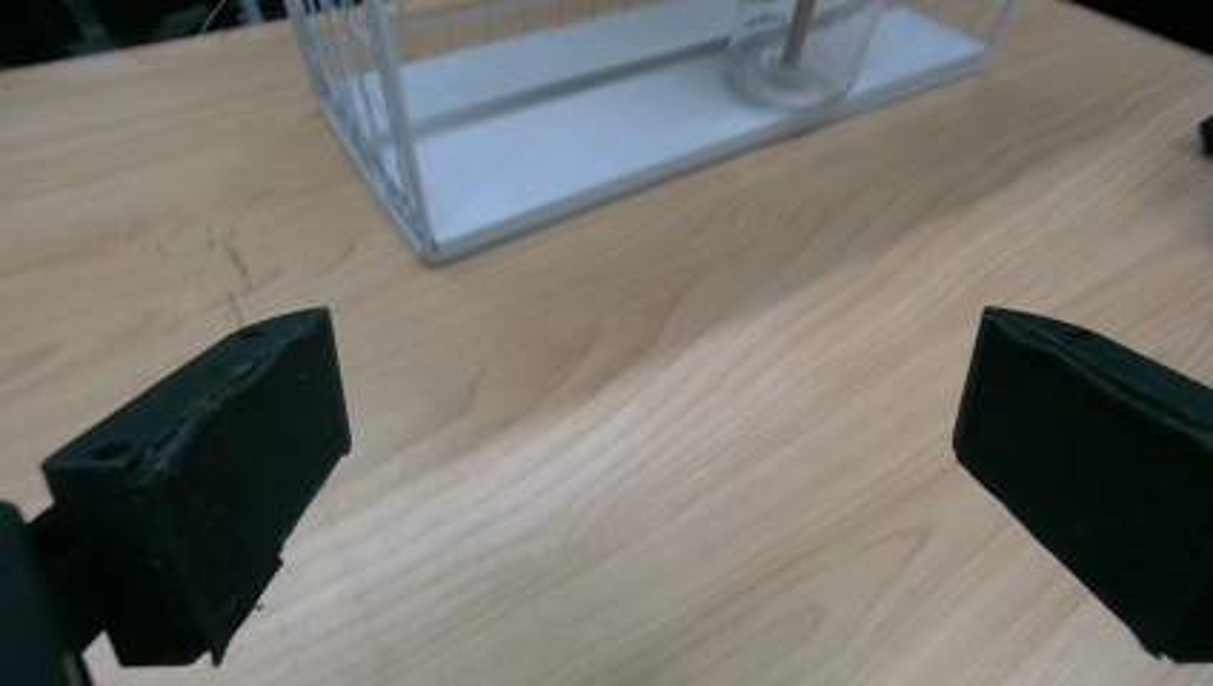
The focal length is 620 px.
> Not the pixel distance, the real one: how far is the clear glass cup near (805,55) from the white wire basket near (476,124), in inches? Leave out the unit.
6.7
